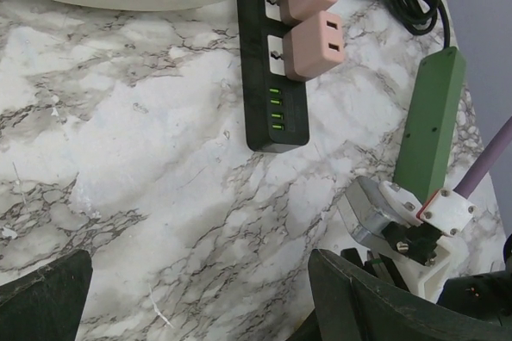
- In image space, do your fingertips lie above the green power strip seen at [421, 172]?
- No.
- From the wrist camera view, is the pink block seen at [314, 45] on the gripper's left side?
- No.
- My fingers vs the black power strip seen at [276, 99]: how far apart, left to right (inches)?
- About 2.3 inches right, I think.
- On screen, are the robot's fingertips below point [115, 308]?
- No.
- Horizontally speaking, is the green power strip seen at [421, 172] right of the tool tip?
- Yes.
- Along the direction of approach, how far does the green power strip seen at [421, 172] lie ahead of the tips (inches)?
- Approximately 8.7 inches.
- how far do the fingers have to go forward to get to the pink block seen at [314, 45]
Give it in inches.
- Roughly 8.2 inches.
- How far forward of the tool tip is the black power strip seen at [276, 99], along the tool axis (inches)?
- About 7.8 inches.
